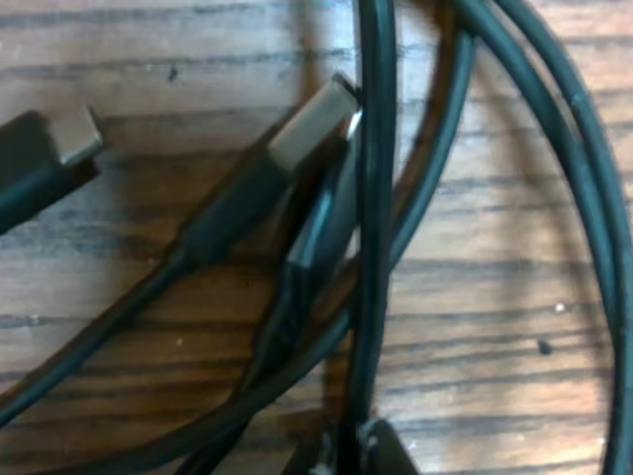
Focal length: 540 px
Q1. whats the distance gripper tips -> the plug at [27, 165]
(A) 421 millimeters
(B) 67 millimeters
(C) 124 millimeters
(D) 229 millimeters
A1. (B)

